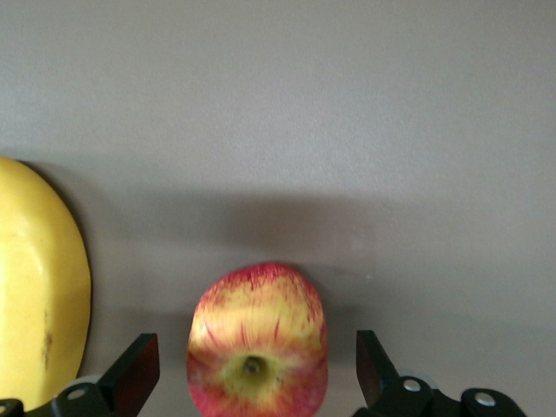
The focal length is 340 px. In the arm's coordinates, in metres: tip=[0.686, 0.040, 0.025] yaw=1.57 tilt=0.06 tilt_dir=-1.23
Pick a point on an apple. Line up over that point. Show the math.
Apple: at (258, 339)
Going straight down, the gripper lands at: (259, 339)
Gap right in the image ≈ 0.003 m
Gap up in the image ≈ 0.014 m
Image right, in the arm's axes = (cos(yaw), sin(yaw)) = (cos(1.57), sin(1.57)) = (0.001, 1.000)
Image up, in the arm's axes = (-sin(yaw), cos(yaw)) = (-1.000, 0.001)
Move = gap right * image right + gap up * image up = 0.003 * (0.001, 1.000) + 0.014 * (-1.000, 0.001) = (-0.014, 0.003) m
New position = tip + move = (0.686, 0.040) + (-0.014, 0.003) = (0.672, 0.043) m
Distance to move = sqrt((-0.014)^2 + 0.003^2) = 0.014 m
Lined up already (within 0.02 m)? 0.014 < 0.02, so yes
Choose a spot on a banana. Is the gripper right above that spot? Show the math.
Banana: at (39, 287)
Going straight down, the gripper lands at: (259, 339)
Gap right in the image ≈ -0.110 m
Gap up in the image ≈ 0.027 m
Image right, in the arm's axes = (cos(yaw), sin(yaw)) = (cos(1.57), sin(1.57)) = (0.001, 1.000)
Image up, in the arm's axes = (-sin(yaw), cos(yaw)) = (-1.000, 0.001)
Move = gap right * image right + gap up * image up = -0.110 * (0.001, 1.000) + 0.027 * (-1.000, 0.001) = (-0.027, -0.110) m
New position = tip + move = (0.686, 0.040) + (-0.027, -0.110) = (0.659, -0.070) m
Distance to move = sqrt((-0.027)^2 + (-0.110)^2) = 0.113 m
Lined up (within 0.02 m)? 0.113 >= 0.02, so no
